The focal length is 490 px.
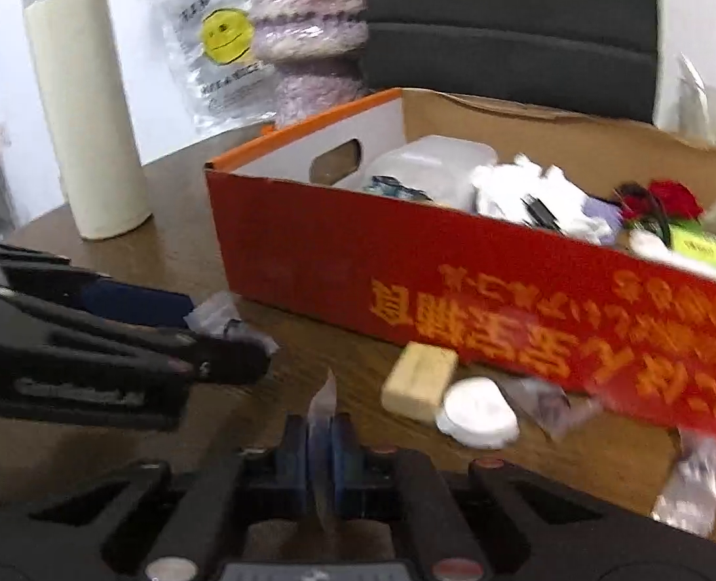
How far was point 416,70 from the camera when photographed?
1.297 ft

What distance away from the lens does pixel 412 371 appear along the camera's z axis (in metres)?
0.19

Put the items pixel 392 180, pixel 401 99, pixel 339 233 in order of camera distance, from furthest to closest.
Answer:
pixel 401 99 > pixel 392 180 > pixel 339 233

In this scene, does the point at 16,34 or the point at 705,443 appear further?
the point at 16,34

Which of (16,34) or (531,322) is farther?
(16,34)

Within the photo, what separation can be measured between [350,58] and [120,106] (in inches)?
9.51

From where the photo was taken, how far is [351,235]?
19.2 centimetres

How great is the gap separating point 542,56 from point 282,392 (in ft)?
1.04

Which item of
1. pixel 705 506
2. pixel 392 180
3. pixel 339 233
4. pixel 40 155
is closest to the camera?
pixel 705 506

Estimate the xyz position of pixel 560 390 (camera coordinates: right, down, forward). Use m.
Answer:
(0.080, 0.038, 0.178)

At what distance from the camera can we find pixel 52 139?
11.66 inches

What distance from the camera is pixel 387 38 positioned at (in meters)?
0.39

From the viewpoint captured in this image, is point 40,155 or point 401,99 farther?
point 40,155

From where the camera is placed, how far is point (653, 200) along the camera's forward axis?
27.1cm

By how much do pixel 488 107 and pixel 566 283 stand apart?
242 mm

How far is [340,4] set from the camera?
0.41m

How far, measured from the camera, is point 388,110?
0.37m

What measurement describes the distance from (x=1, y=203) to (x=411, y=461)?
189.3 centimetres

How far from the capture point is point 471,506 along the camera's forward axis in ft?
0.27

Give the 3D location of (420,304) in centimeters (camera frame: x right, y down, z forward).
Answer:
(2.5, 0.6, 19.4)

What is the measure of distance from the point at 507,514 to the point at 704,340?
118mm

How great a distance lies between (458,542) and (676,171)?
0.34 metres

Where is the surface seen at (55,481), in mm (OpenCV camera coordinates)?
(-118, 74, 153)
